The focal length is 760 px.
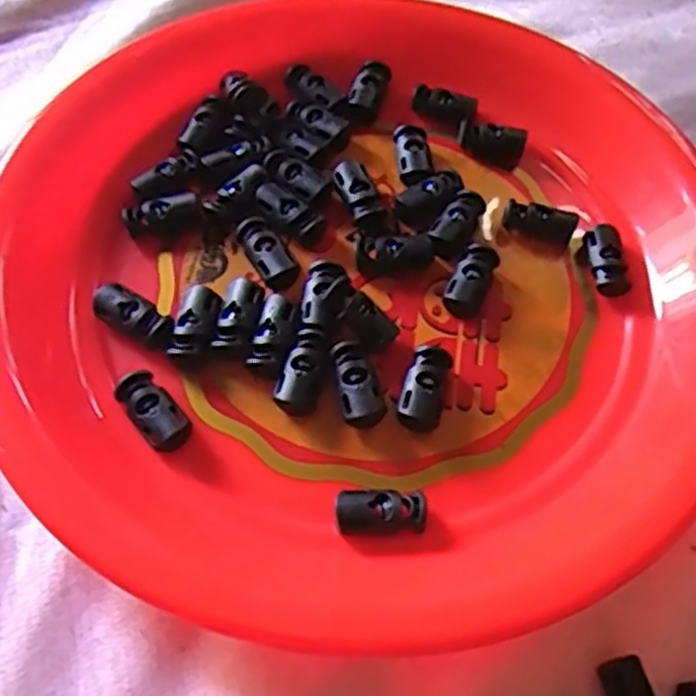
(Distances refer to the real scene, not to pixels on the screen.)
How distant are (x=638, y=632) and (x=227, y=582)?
0.401 ft

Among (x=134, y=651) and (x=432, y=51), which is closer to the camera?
(x=134, y=651)

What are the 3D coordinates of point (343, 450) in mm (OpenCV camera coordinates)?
(-1, 33, 245)

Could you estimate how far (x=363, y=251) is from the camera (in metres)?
0.277

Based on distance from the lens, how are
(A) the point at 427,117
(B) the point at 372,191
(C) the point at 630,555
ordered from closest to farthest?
(C) the point at 630,555 < (B) the point at 372,191 < (A) the point at 427,117

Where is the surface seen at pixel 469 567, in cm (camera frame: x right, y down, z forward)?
(3.5, 6.3, 21.7)

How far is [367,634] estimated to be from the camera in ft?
0.646

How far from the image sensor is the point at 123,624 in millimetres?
221

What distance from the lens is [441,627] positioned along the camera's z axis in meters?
0.198

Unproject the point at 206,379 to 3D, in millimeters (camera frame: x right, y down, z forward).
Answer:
(-47, 11, 255)

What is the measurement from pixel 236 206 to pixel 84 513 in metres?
0.124

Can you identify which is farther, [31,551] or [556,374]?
[556,374]

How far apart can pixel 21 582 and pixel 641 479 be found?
0.185 meters

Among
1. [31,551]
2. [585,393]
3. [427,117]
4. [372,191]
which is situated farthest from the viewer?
[427,117]

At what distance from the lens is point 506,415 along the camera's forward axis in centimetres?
25.4

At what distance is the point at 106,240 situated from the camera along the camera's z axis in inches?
11.13

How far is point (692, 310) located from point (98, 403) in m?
0.201

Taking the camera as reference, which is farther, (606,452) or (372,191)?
(372,191)

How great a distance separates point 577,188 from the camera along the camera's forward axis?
0.985ft

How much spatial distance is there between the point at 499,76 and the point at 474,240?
0.280 ft

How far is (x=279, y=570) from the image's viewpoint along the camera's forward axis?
0.216m

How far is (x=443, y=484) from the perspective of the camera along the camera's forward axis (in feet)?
0.792

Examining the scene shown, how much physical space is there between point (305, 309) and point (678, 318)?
0.130 m
